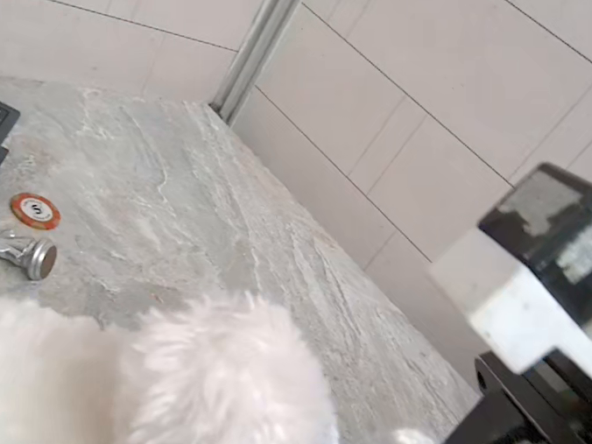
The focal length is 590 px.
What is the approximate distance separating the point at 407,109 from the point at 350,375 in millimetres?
362

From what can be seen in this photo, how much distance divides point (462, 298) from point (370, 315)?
0.503 metres

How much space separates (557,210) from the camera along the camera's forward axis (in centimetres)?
16.7

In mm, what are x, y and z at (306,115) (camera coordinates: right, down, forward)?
(6, -135, 865)

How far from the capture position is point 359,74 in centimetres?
81.9

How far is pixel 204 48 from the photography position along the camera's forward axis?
824 mm

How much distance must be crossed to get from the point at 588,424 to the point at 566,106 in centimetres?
55.2

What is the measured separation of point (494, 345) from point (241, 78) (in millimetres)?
771

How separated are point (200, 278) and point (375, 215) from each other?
348 mm

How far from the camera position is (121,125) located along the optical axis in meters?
0.658

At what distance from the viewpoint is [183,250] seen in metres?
0.545

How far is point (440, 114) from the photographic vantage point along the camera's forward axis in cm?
76.6

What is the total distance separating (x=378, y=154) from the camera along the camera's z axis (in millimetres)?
809

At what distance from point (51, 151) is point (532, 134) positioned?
0.521m

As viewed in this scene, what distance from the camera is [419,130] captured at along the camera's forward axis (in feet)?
2.562

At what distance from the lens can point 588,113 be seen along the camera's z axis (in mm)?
687

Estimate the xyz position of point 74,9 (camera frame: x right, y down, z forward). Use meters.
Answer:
(-0.247, -0.214, 0.643)

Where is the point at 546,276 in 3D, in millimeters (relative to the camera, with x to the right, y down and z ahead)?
(64, 15, 165)
